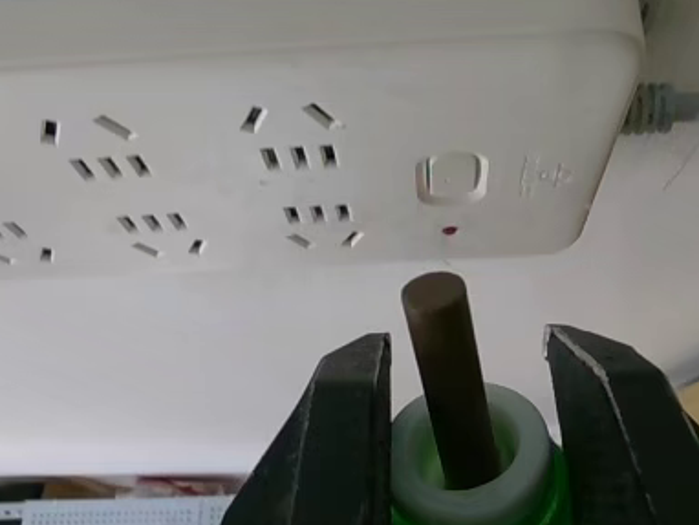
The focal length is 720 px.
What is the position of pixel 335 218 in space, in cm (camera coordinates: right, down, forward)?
(-0.3, -1.0, 16.0)

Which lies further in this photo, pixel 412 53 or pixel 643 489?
pixel 412 53

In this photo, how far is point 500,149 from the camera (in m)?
0.133

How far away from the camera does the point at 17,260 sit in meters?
0.182

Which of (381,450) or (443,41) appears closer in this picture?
(381,450)

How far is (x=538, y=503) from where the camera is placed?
0.266ft

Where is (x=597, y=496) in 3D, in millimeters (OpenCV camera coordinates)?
(27, 25, 75)

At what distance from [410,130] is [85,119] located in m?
0.057

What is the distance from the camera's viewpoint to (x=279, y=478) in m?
0.071

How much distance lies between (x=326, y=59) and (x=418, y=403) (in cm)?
5.7

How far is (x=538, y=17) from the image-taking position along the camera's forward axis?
11.0 centimetres

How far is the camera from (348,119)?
127 mm

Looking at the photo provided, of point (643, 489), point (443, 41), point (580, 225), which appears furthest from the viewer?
point (580, 225)

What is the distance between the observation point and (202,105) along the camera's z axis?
0.124 m

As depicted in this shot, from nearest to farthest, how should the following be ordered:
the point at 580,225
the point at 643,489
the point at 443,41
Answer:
the point at 643,489, the point at 443,41, the point at 580,225

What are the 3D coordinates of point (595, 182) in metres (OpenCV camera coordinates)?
(0.051, -0.016, 0.144)

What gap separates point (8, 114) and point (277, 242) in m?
0.063

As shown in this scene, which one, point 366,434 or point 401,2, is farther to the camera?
point 401,2

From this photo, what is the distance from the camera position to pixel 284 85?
119 millimetres

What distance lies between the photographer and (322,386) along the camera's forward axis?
8.0 cm

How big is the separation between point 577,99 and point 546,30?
0.015 m

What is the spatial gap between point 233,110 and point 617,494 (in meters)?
0.088
